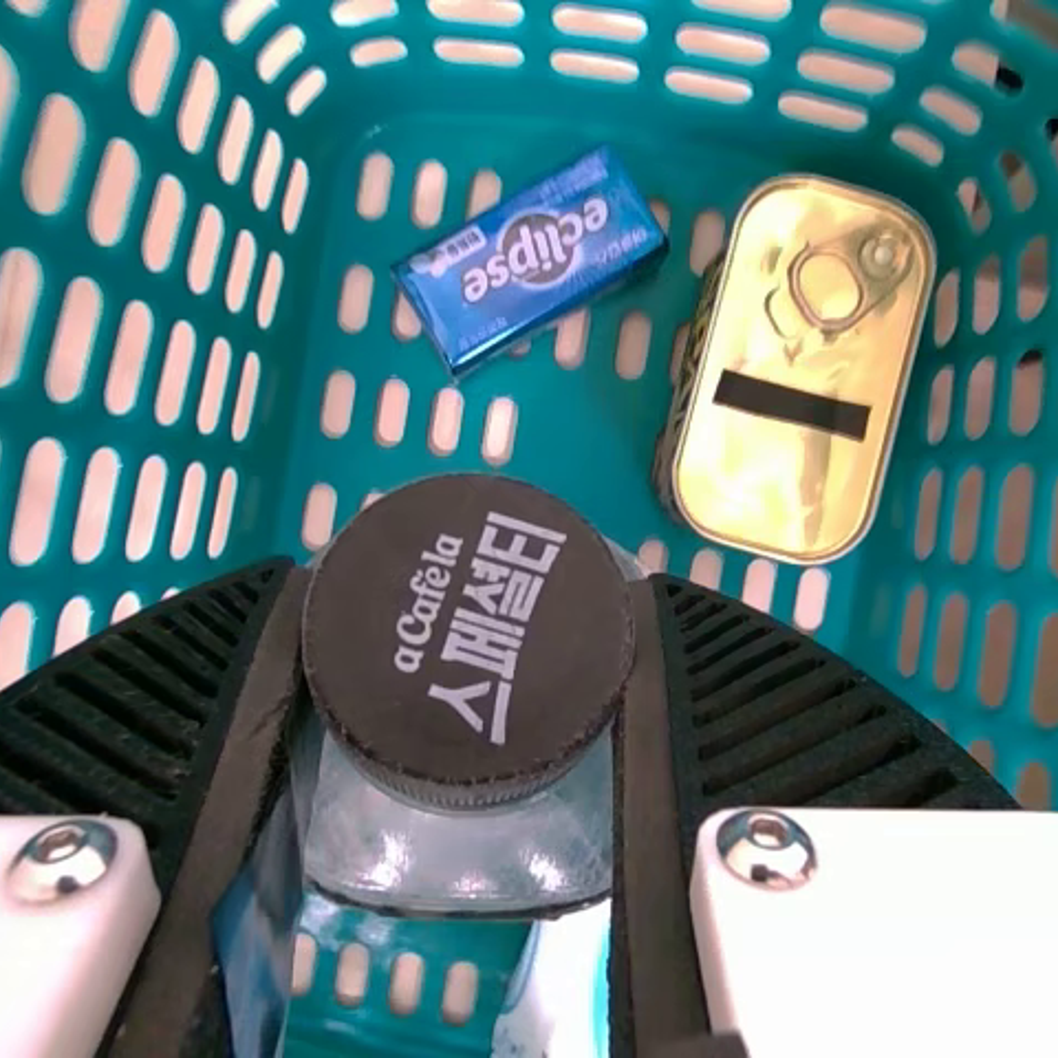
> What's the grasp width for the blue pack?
roughly 1.5 inches
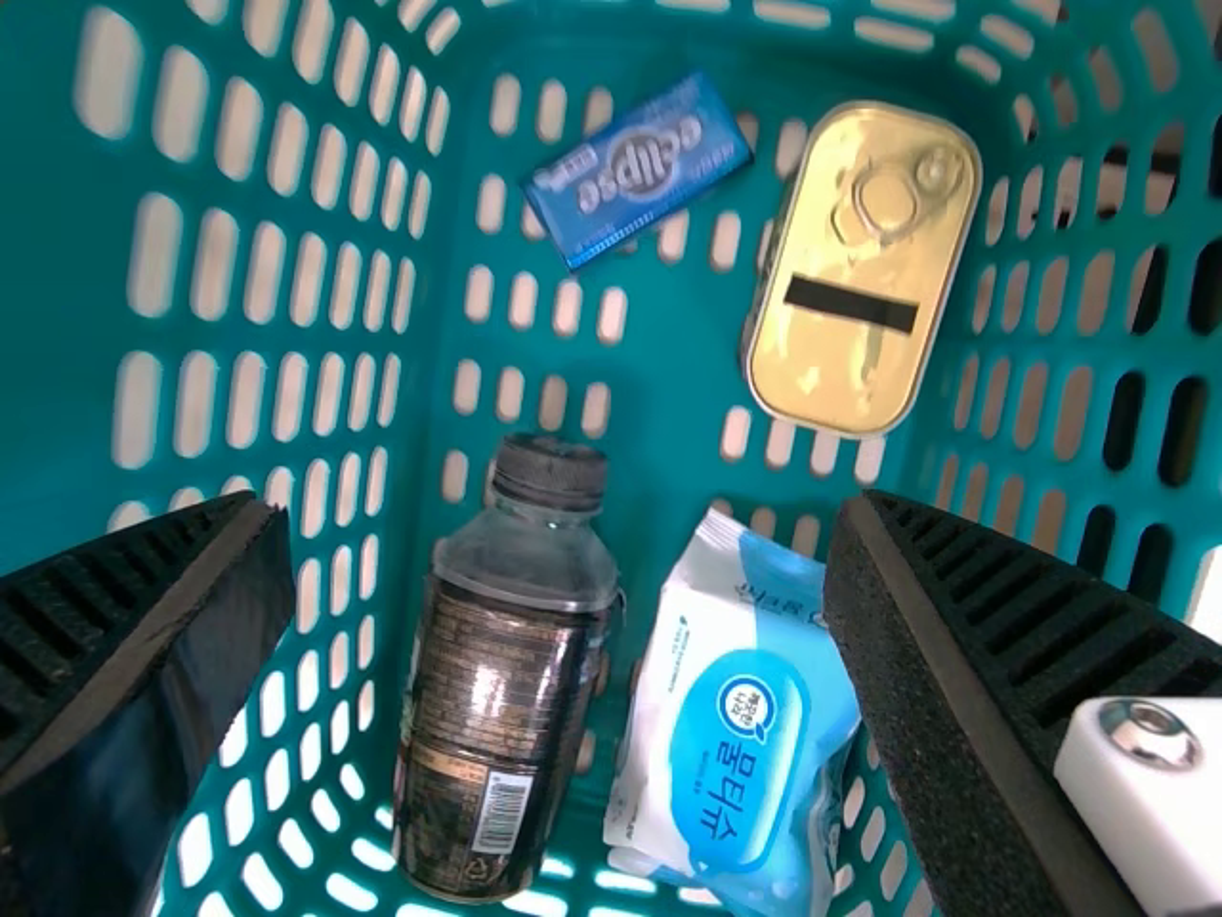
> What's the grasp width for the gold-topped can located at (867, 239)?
roughly 2.3 inches
